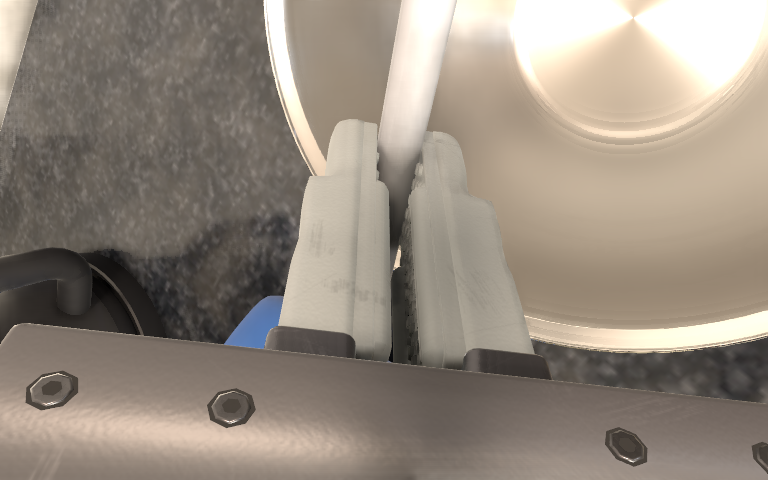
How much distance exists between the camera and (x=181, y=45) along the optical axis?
431 millimetres

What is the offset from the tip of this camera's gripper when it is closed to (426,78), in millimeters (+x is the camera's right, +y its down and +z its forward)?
(7, -16, -32)

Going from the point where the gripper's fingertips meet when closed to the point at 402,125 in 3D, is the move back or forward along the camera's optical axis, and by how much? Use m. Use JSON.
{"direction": "back", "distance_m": 0.026}

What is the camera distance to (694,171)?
265 mm

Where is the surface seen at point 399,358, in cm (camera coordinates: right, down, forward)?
(0.3, 2.3, 11.4)

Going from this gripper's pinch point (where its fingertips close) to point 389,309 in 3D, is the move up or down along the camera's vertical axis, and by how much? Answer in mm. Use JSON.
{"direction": "down", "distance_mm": 28}

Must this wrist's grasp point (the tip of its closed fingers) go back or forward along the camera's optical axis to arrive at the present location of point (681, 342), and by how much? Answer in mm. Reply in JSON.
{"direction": "forward", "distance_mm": 34}

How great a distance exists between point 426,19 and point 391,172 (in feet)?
0.116

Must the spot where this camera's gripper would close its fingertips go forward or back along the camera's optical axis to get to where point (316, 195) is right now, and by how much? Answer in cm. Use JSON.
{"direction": "back", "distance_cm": 4.1}

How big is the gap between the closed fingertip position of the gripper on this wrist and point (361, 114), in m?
0.127

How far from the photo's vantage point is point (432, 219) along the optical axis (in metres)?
0.113

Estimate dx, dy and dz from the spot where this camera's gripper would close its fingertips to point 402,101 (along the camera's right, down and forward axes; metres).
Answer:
(0.003, -0.012, -0.029)

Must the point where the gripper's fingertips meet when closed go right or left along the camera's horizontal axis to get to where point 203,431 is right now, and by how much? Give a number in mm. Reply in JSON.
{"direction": "left", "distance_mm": 19}

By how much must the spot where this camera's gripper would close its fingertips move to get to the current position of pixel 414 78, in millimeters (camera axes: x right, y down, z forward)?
(5, -16, -33)

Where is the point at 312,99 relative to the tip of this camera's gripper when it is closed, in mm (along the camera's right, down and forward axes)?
(-32, -43, 97)

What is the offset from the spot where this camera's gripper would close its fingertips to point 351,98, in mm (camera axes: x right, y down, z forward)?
(-16, -48, 117)

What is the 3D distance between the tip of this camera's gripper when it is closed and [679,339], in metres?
0.111

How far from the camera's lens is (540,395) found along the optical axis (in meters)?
0.069
